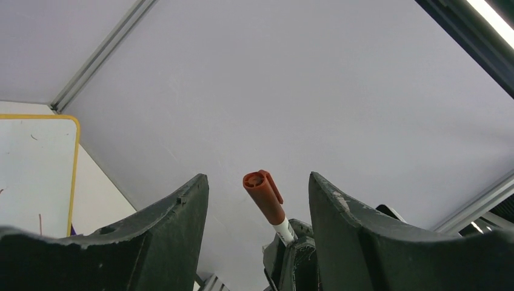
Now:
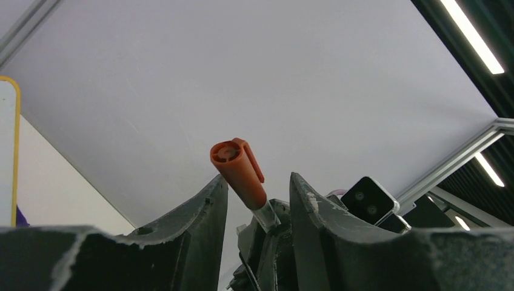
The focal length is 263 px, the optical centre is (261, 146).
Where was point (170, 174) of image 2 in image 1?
hidden
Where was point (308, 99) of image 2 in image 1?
[336, 126]
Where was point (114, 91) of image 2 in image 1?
[155, 122]
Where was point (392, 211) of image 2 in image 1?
hidden
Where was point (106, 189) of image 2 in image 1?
hidden
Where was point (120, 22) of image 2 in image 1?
[163, 61]
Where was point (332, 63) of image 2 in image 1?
[359, 91]
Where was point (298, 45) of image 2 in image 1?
[324, 74]
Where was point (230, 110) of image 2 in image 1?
[259, 138]
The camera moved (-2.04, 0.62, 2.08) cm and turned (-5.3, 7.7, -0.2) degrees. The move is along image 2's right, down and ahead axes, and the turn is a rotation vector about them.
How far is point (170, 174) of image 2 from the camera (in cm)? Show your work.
Same point in image 1: hidden, so can't triangulate
Depth: about 74.6 cm
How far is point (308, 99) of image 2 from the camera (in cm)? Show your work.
Same point in image 1: (336, 126)
Lens distortion: small
Corrected for the turn = (336, 126) rotated by (5.3, -7.7, 0.2) degrees = (300, 102)
Parallax in x = 300 - 308 = -8 px, too small to triangulate
Depth: about 69.4 cm
